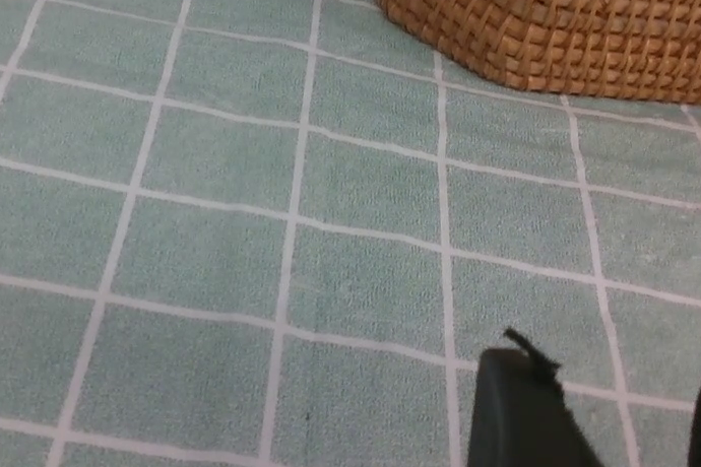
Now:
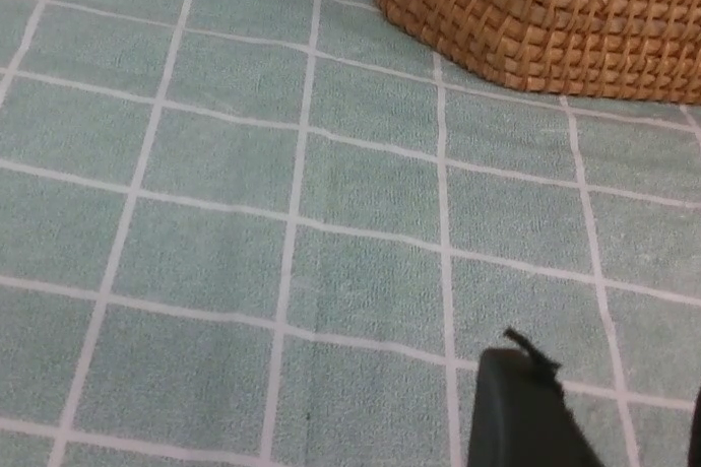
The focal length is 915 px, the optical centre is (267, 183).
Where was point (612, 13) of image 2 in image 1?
[613, 12]
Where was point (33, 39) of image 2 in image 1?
[32, 36]
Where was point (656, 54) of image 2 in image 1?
[658, 53]
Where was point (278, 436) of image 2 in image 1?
[278, 436]
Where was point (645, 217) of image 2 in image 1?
[646, 217]
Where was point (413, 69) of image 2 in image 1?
[414, 68]
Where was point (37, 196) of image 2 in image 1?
[35, 194]
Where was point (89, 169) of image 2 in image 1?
[89, 167]
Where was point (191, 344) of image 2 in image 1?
[190, 344]
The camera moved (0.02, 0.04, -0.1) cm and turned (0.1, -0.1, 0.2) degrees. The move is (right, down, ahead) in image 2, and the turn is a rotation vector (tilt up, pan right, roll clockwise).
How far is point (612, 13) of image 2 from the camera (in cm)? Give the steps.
Same point in image 1: (613, 12)
Lens distortion: small
With the camera's turn undone = (613, 12) rotated by (-0.1, 0.1, -0.2) degrees = (614, 12)
Parallax in x = 614 - 612 = 2 px, too small to triangulate
Depth ≈ 30.9 cm
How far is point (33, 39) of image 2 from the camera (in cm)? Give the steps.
Same point in image 1: (32, 36)
Lens distortion: small
With the camera's turn undone = (32, 36) rotated by (-0.1, 0.1, -0.2) degrees = (33, 39)
Parallax in x = 33 - 33 = 0 px, too small to triangulate
Depth ≈ 30.0 cm
